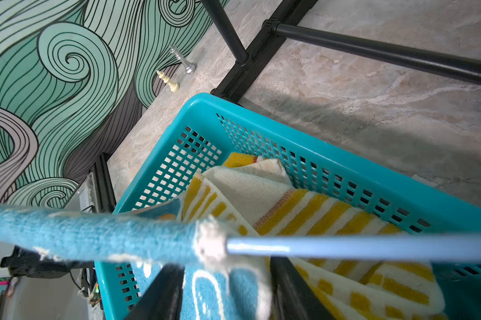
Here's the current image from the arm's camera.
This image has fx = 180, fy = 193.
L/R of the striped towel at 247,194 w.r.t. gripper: Right.
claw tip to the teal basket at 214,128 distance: 21 centimetres.
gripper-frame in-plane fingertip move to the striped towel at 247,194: Right by 2 centimetres / down by 4 centimetres.
